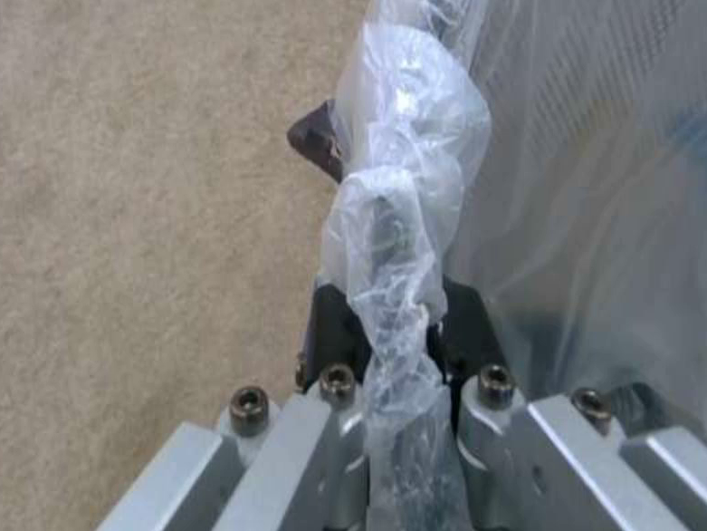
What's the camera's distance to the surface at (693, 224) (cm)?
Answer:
I'd estimate 19.8 cm.
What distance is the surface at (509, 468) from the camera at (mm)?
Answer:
Its depth is about 89 mm.
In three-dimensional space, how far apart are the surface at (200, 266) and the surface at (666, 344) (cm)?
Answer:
Around 32.4 cm.
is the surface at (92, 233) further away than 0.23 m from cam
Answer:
yep
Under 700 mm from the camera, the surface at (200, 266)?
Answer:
yep
